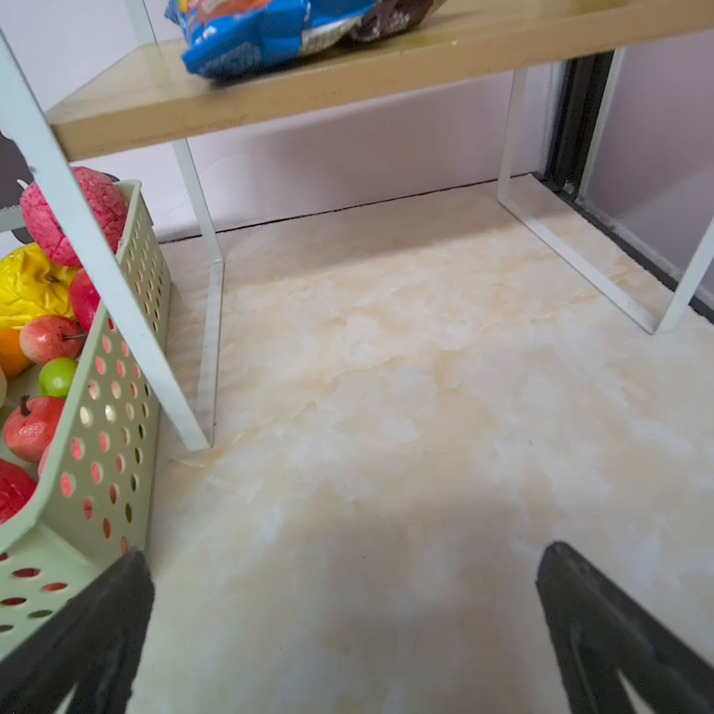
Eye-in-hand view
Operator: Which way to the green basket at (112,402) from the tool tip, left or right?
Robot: left
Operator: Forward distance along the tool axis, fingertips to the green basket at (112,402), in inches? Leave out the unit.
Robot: 3.7
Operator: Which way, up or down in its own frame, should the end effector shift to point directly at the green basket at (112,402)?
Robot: down
